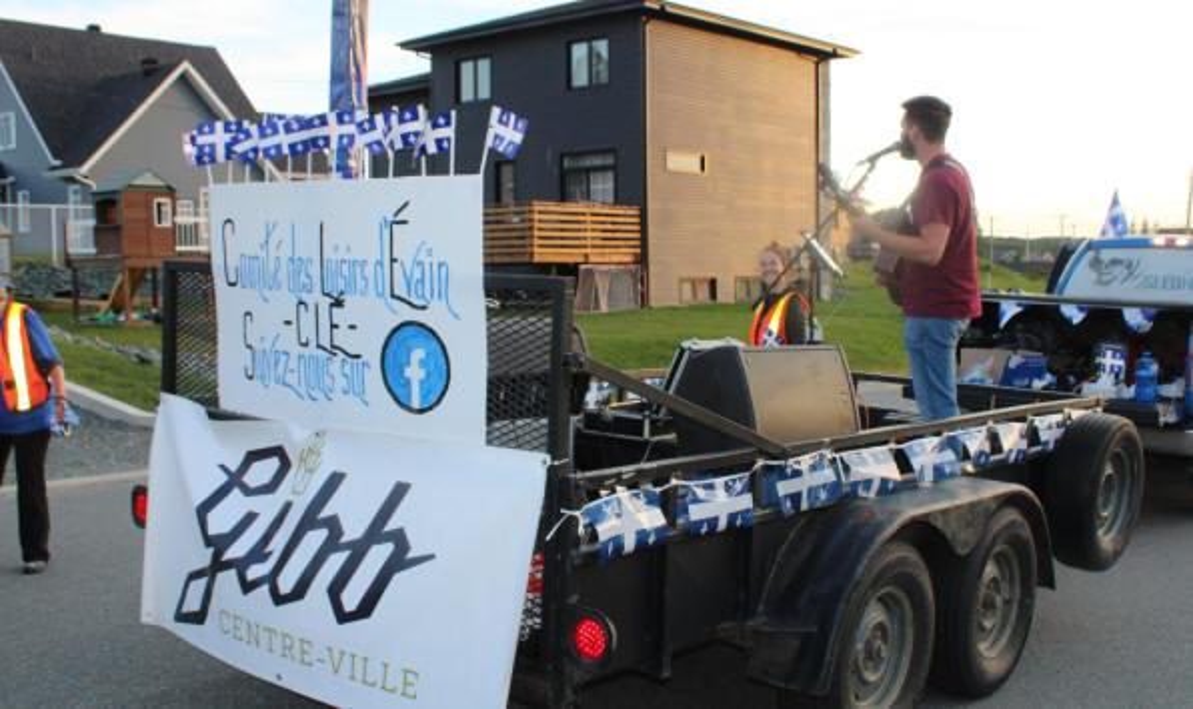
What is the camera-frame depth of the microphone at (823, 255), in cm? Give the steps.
Edges: (802, 235), (844, 276)
Actual size parallel to the image plane ≈ 26.1 cm
Apparent size = √((844 − 802)² + (276 − 235)²) = 59 px
Focal length ≈ 1180 px
Depth = focal length × actual size ÷ apparent size = 1180 × 26.1 ÷ 59 = 522.0 cm
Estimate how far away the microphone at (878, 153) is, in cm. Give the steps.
Edges: (858, 164), (899, 143)
Actual size parallel to the image plane ≈ 21.3 cm
Apparent size = √((899 − 858)² + (164 − 143)²) = 46 px
Depth = focal length × actual size ÷ apparent size = 1180 × 21.3 ÷ 46 = 546.4 cm
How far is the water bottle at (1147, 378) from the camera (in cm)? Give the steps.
Edges: (1147, 353), (1144, 402)
Actual size parallel to the image plane ≈ 33.0 cm
Apparent size = √((1147 − 1144)² + (402 − 353)²) = 49 px
Depth = focal length × actual size ÷ apparent size = 1180 × 33.0 ÷ 49 = 794.7 cm
